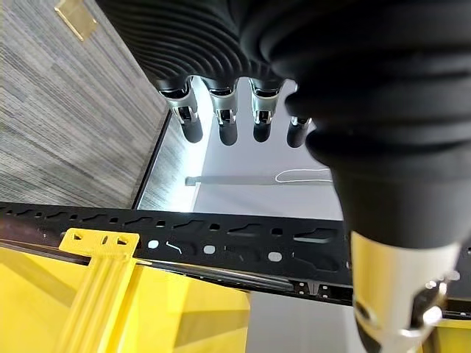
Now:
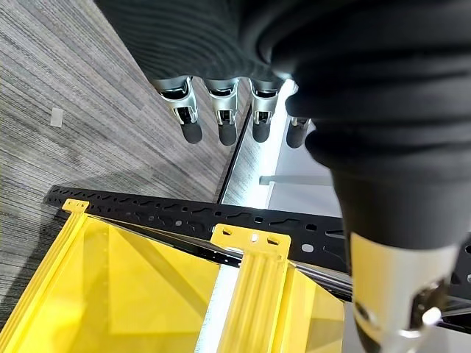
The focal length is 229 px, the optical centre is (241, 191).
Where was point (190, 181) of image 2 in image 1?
[95, 184]
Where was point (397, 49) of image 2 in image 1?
on the gripper
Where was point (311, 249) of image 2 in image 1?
[156, 245]
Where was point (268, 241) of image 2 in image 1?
[118, 242]
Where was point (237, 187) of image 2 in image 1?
[158, 190]
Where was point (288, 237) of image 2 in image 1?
[137, 235]
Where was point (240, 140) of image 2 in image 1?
[159, 139]
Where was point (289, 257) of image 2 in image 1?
[135, 256]
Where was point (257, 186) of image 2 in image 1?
[183, 187]
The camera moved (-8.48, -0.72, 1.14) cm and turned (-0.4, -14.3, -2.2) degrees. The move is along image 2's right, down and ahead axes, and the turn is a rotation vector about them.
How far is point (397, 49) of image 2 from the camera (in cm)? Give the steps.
Same point in image 1: it moves with the camera, so can't triangulate
Estimated depth: about 4.0 cm
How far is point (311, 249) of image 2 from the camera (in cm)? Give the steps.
Same point in image 1: (156, 245)
Lens distortion: small
Without the rotation = (156, 245) rotated by (0.4, 14.3, 2.2) degrees = (215, 238)
Disparity in x = 215 - 311 = -96 px
Pixels from centre = 215 - 241 = -26 px
Depth = (focal length * move right - pixels from centre * move ahead) / disparity = (229 * (-8.48) - (-26) * 1.14) / (-96) = (-1941.92 - (-29.64)) / (-96) = -1912.28 / (-96) = 19.9 cm
